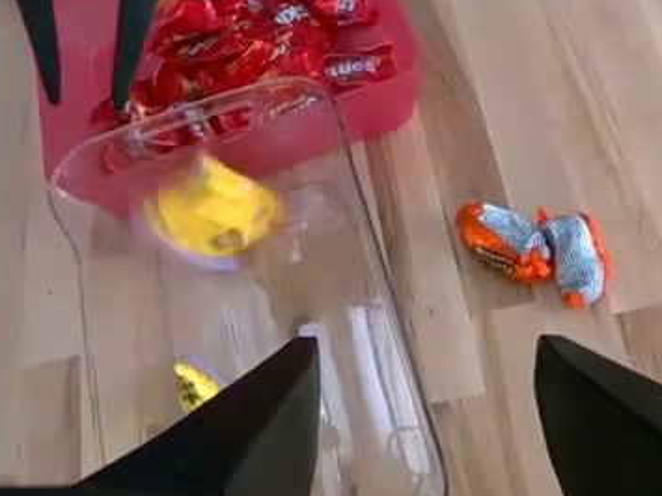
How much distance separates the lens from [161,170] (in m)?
0.402

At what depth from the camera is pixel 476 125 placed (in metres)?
0.427

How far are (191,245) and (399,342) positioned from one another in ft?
0.514

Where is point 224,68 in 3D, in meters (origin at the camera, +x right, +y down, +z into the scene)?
(-0.074, -0.128, 0.438)

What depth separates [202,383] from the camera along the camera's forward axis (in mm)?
358

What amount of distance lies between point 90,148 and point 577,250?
0.295 m

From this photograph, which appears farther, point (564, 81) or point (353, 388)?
point (564, 81)

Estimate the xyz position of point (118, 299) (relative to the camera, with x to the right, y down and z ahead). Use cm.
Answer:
(-14.9, 3.6, 43.7)

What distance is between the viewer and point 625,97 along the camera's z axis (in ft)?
1.349

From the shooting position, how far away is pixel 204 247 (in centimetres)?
42.1

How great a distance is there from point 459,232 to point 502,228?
2.9 centimetres

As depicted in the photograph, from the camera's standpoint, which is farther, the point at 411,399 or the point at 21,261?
the point at 21,261

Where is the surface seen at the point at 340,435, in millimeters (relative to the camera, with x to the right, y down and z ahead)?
(6, 116, 372)

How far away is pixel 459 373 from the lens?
370 millimetres

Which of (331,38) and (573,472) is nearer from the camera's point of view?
(573,472)

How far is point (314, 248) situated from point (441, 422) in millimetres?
143

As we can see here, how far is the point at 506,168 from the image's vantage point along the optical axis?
411 mm

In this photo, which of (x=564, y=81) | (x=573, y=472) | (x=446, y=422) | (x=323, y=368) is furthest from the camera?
(x=564, y=81)

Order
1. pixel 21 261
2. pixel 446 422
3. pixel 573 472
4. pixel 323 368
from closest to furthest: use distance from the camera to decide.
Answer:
1. pixel 573 472
2. pixel 446 422
3. pixel 323 368
4. pixel 21 261

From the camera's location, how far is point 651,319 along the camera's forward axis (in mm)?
356

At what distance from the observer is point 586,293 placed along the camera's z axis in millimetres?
353

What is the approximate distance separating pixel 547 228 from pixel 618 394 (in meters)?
0.314

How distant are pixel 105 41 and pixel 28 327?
24.0cm
